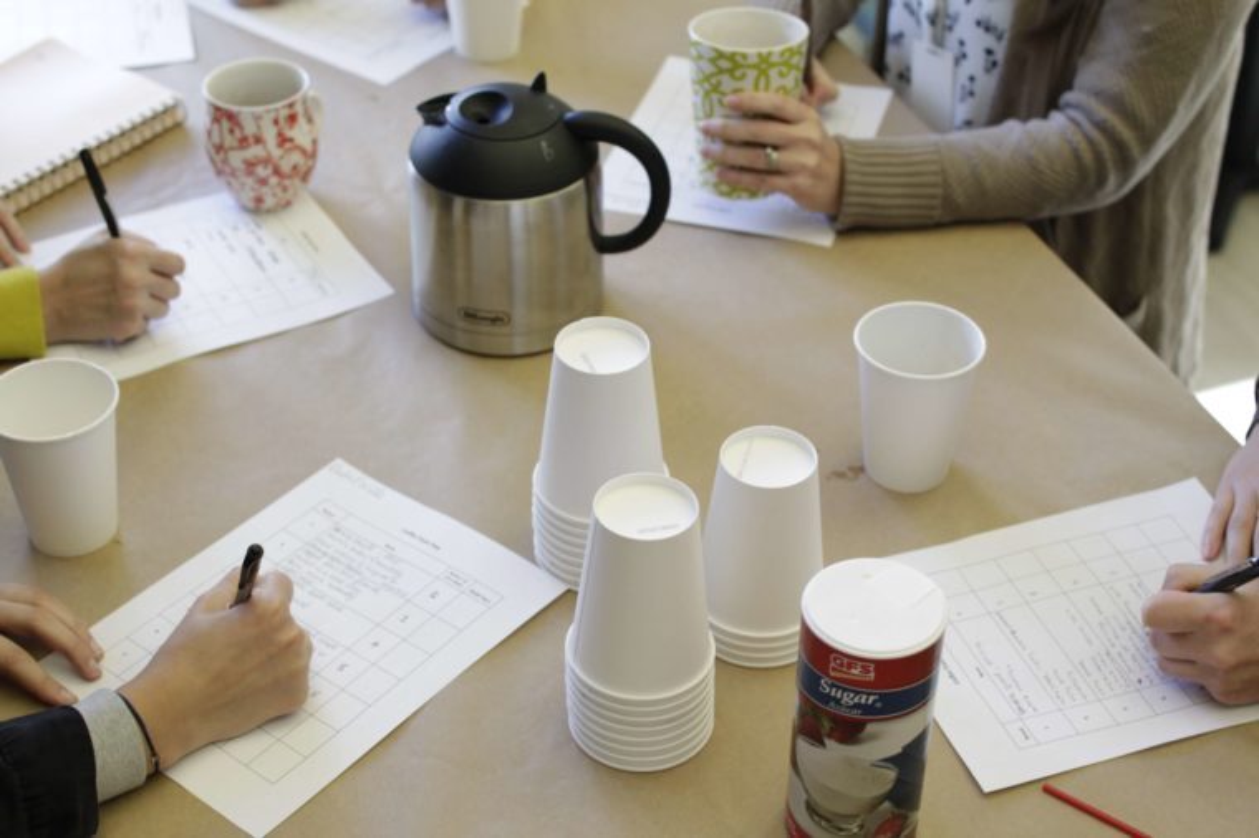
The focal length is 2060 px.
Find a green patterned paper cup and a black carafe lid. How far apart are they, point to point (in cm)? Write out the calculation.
Green patterned paper cup: at (742, 67), depth ≈ 149.6 cm
Black carafe lid: at (499, 143), depth ≈ 134.0 cm
Offset in the image plane ≈ 18.4 cm
Depth offset = 149.6 − 134.0 = 15.6 cm
Total distance = √(offset in the image plane² + depth offset²) = √(18.4² + 15.6²) = 24.1 cm
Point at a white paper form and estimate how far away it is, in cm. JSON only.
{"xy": [232, 279], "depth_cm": 147.3}
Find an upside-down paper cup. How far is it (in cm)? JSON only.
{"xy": [761, 544], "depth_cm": 115.0}
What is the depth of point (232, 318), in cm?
143.8
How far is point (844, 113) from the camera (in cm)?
166.8
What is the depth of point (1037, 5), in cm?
157.9
